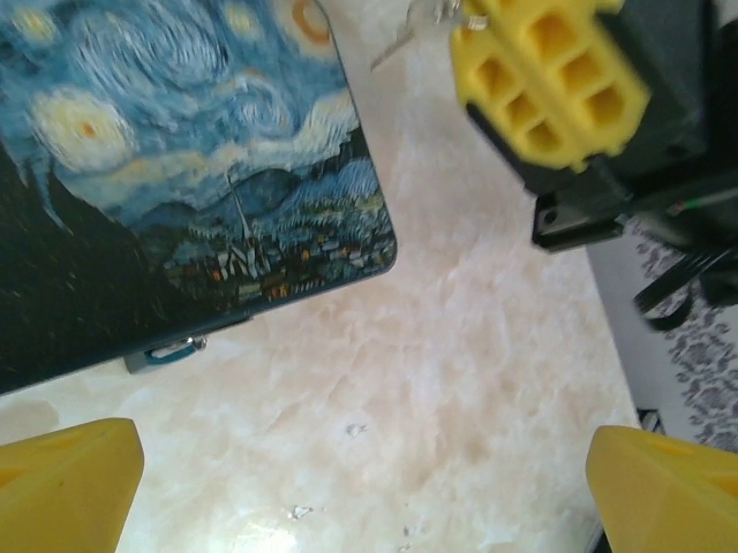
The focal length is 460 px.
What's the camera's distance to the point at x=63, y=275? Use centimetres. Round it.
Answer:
It's about 11 centimeters away.
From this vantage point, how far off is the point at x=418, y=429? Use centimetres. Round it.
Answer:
That's 29 centimeters.
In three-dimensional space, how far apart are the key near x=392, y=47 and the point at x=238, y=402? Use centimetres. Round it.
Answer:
Somewhere around 30 centimeters.
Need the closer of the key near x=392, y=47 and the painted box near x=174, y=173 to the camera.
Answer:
That would be the painted box.
